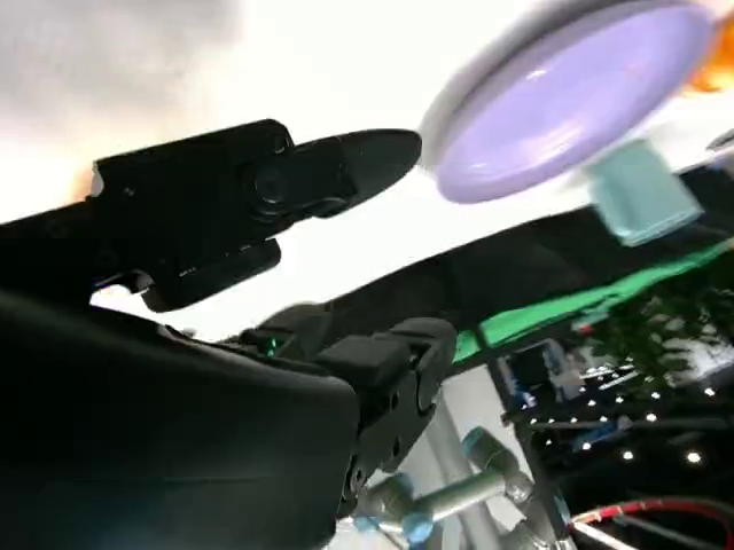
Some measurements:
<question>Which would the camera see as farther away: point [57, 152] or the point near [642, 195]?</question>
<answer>point near [642, 195]</answer>
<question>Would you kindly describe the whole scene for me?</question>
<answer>Black gripper parts fill the left side of a tilted view, with a lilac dish, a pale aqua object and something orange on or near a bright white surface. In the background there is a grey and blue robot arm, a strip of green, some foliage and many small lights in a dark area.</answer>
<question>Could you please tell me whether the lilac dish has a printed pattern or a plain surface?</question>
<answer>Its surface looks plain, with only a few shiny highlights from the light.</answer>
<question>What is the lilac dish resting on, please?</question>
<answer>A bright white surface</answer>
